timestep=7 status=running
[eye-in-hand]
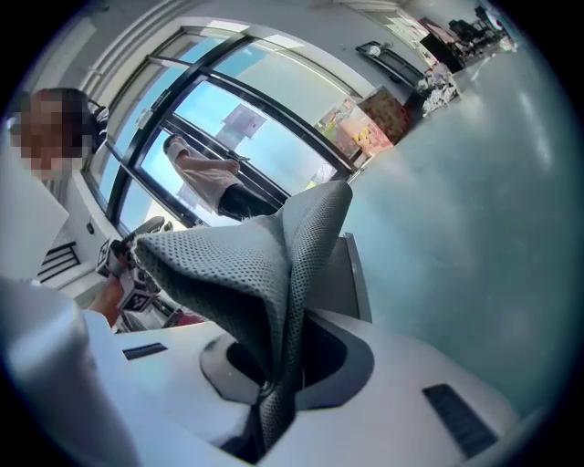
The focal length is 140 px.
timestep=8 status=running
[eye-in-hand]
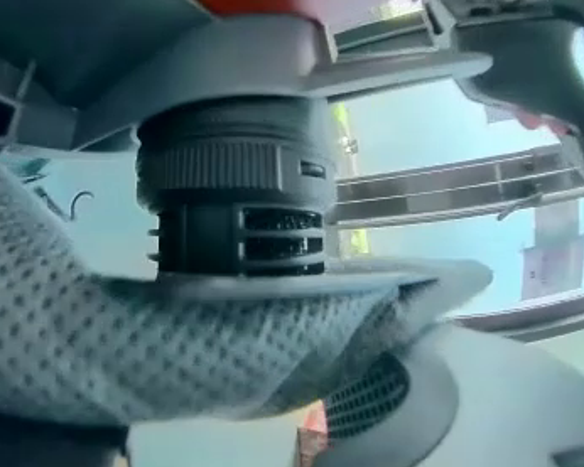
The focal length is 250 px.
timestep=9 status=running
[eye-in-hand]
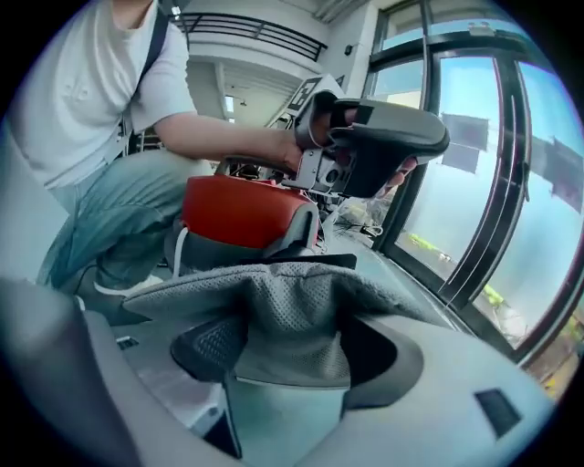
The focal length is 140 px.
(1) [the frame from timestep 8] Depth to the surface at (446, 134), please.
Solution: The z-distance from the camera to the surface at (446, 134) is 3.7 ft.
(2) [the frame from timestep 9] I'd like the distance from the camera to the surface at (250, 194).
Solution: From the lens, the surface at (250, 194) is about 0.4 ft away.
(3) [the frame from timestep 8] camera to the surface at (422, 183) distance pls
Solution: Looking through the camera, the surface at (422, 183) is about 4.0 ft away.
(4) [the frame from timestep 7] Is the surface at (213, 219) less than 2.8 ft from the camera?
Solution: nope
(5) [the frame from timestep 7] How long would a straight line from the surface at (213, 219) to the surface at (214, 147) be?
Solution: A straight line from the surface at (213, 219) to the surface at (214, 147) would be 2.6 ft long.
